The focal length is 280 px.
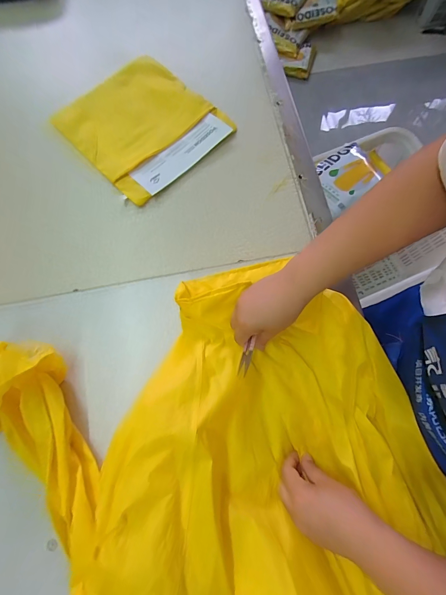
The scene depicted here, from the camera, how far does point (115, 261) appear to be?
0.502 m

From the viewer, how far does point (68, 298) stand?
48.2 centimetres

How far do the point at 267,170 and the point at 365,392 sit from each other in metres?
0.422

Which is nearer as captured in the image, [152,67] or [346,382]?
[346,382]

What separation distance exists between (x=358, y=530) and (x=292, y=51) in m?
2.467

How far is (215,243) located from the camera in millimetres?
505

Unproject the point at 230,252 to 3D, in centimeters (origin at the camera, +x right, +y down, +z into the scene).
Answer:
(1.3, -8.0, 50.0)

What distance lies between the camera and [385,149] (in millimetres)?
1201

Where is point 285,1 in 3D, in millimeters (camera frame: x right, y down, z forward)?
(407, -1917, 1831)

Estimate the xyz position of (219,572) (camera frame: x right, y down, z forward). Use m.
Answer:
(-0.004, 0.307, 0.316)

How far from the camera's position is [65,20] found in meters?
0.740

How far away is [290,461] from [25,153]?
0.727 meters

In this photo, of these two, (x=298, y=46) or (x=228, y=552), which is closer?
(x=228, y=552)

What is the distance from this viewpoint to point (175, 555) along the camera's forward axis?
304 mm

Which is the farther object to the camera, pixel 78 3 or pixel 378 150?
pixel 378 150

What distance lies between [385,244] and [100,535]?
46.5 centimetres

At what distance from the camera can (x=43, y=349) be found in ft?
1.305

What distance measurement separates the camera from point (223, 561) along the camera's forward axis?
1.061ft

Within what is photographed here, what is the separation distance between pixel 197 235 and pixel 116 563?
0.450 meters

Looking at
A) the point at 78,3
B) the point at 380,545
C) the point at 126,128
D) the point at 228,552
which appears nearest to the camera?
the point at 380,545

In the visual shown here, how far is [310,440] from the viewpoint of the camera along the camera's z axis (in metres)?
0.400

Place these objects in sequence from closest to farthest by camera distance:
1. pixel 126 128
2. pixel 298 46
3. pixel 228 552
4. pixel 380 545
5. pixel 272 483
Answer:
pixel 380 545 < pixel 228 552 < pixel 272 483 < pixel 126 128 < pixel 298 46

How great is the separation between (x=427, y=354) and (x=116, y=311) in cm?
43.1
